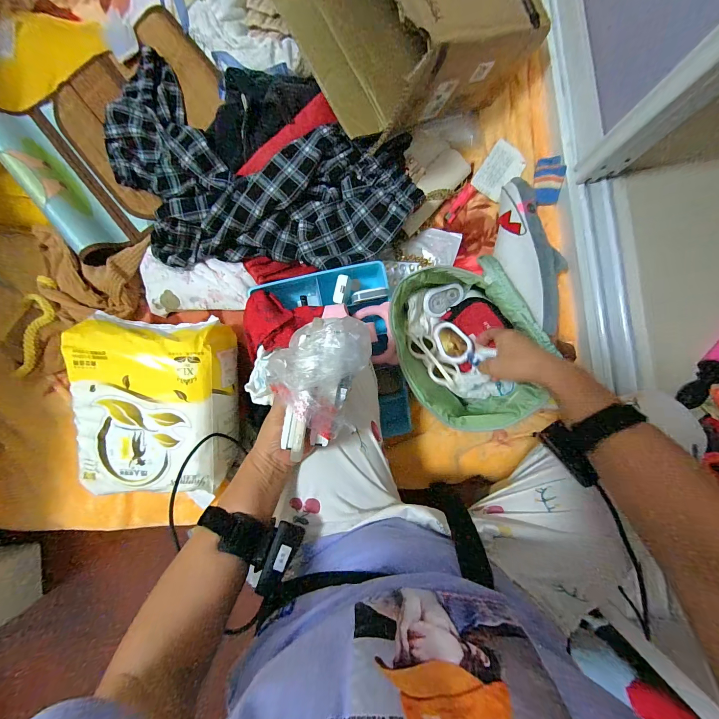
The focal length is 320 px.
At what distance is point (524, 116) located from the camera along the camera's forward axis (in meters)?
0.63

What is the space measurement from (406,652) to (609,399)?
297mm

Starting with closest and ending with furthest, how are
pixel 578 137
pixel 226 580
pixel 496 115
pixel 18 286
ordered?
pixel 226 580 < pixel 578 137 < pixel 496 115 < pixel 18 286

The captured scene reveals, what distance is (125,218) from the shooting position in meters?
0.62

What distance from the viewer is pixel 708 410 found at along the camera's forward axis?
57.4 centimetres

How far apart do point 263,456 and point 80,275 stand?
1.746ft

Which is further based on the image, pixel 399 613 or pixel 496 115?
pixel 496 115

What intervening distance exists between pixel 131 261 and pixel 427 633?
727mm

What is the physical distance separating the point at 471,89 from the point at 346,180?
0.824 ft

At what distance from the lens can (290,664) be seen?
20.9 centimetres

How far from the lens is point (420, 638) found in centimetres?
21.6

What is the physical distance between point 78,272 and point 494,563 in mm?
821

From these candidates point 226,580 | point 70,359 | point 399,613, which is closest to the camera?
point 399,613

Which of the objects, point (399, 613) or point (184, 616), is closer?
point (399, 613)

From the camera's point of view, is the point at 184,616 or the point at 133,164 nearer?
the point at 184,616

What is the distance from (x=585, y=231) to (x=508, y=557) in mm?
570

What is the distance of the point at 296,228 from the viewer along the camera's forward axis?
1.806 feet

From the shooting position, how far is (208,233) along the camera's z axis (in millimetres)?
573

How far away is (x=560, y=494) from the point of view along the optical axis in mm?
396

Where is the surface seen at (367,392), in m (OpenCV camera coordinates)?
(0.011, 0.045, 0.440)

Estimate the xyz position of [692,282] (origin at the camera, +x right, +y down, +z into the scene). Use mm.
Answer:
(655, -152, 623)

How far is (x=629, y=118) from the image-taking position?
45.9 cm

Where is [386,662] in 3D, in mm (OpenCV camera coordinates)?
(17, 192, 200)
